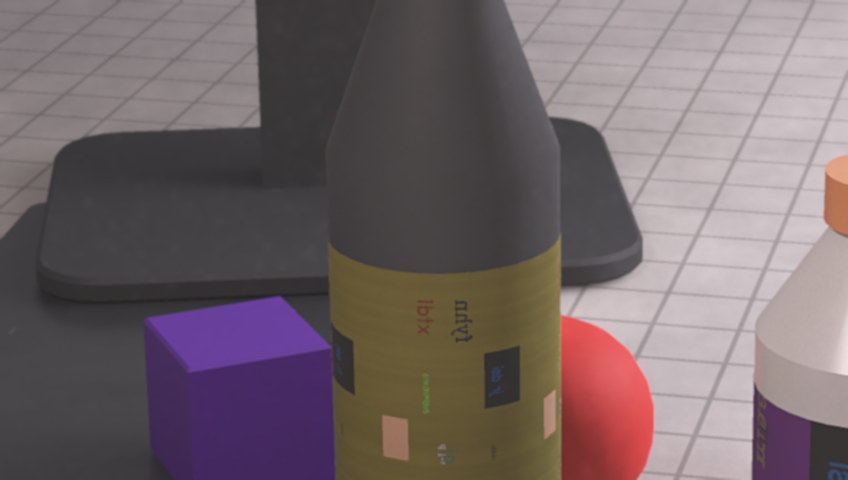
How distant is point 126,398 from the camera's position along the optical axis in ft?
3.064

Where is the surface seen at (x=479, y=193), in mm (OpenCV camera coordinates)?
(14, -11, 707)

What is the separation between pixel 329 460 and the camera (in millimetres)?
867

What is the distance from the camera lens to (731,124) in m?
1.197

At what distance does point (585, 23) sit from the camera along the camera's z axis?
52.92 inches

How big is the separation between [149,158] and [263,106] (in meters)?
0.070

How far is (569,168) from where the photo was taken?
1.111 m

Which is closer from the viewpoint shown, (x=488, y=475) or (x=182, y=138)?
(x=488, y=475)

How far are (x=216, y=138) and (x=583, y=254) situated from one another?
0.198 m

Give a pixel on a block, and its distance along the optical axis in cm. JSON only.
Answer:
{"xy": [240, 394], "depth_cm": 84.9}

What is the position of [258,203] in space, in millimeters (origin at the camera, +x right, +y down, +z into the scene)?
(-62, -14, 1080)

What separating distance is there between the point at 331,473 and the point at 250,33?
50.2 centimetres

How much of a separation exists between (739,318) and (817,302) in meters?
0.287

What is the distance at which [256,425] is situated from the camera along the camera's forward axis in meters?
0.854

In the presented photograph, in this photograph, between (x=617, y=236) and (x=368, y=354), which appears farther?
(x=617, y=236)

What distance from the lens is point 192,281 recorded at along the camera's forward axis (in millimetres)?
1010

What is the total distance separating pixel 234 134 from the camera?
115.9 cm

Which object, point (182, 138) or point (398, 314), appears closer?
point (398, 314)
